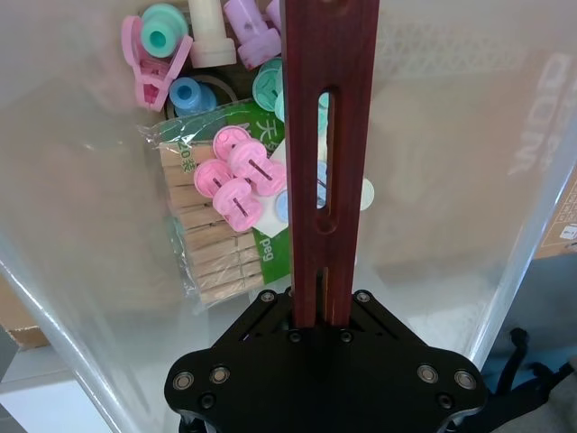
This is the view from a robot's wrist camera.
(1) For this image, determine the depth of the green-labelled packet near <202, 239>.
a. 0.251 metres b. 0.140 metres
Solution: a. 0.251 metres
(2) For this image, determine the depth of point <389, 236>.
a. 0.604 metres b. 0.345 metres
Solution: b. 0.345 metres
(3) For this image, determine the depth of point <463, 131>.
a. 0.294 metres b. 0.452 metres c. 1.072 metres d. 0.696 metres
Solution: a. 0.294 metres
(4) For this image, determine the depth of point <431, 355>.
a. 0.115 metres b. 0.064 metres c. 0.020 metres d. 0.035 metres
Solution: a. 0.115 metres
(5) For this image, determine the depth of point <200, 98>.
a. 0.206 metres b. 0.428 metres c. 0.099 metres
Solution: a. 0.206 metres
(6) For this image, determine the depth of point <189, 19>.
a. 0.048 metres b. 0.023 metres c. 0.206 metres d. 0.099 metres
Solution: c. 0.206 metres
